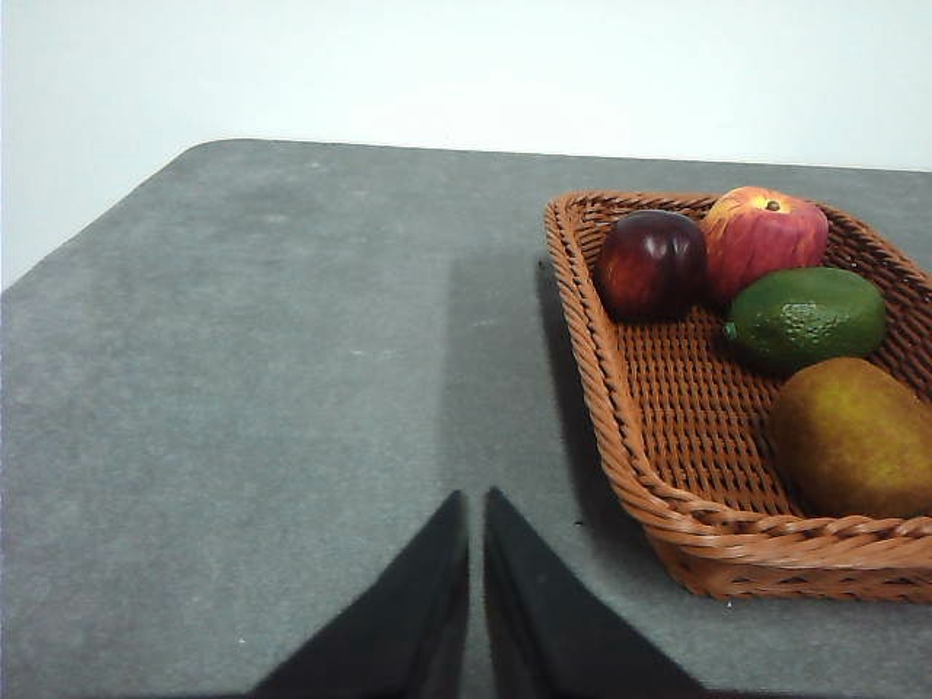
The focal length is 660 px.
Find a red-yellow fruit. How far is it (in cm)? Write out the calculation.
Pixel: (765, 238)
Opposite edges: (706, 256), (822, 208)
Apparent span = √((822 − 706)² + (256 − 208)²) = 126 px
Actual span ≈ 6.8 cm
Depth = focal length × actual span ÷ apparent span = 660 × 6.8 ÷ 126 = 35.6 cm
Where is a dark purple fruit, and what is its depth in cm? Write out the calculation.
Pixel: (648, 262)
Opposite edges: (594, 265), (705, 265)
Apparent span = 705 − 594 = 111 px
Actual span ≈ 6.2 cm
Depth = focal length × actual span ÷ apparent span = 660 × 6.2 ÷ 111 = 36.9 cm
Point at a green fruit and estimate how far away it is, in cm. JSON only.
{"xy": [806, 315], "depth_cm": 32.3}
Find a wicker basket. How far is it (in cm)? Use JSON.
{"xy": [625, 421], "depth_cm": 23.1}
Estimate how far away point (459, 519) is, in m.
0.110
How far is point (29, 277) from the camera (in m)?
0.420
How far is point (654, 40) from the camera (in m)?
0.644
